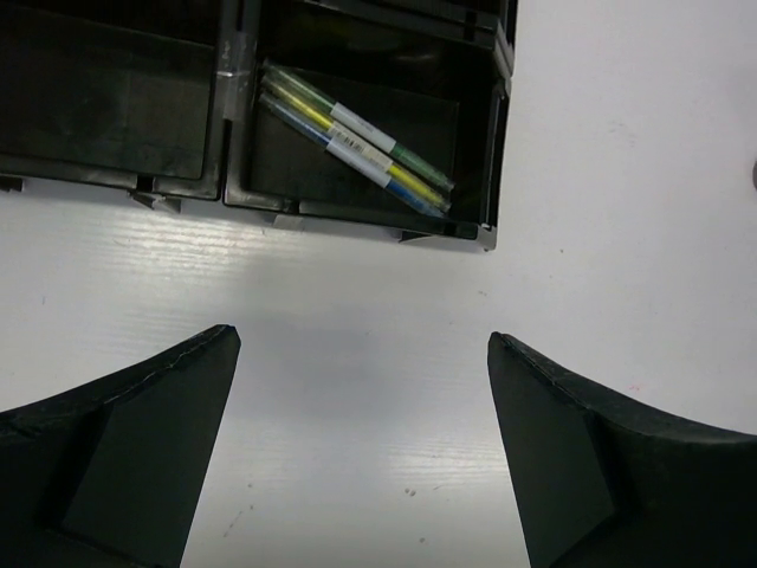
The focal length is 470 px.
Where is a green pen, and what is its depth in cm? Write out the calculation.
Position in the image: (322, 101)
Endpoints: (264, 64), (452, 187)
Size in the image = √((452 - 264)² + (187 - 64)²) = 225 px
Actual size ≈ 15.1 cm
Depth = focal length · actual size / size in the image = 470 · 15.1 / 225 = 31.5 cm
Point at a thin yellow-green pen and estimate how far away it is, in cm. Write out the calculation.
Position in the image: (327, 123)
Endpoints: (264, 79), (449, 207)
Size in the image = √((449 - 264)² + (207 - 79)²) = 225 px
Actual size ≈ 15.1 cm
Depth = focal length · actual size / size in the image = 470 · 15.1 / 225 = 31.5 cm
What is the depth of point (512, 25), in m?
0.31
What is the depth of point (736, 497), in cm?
5.0
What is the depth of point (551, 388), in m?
0.10
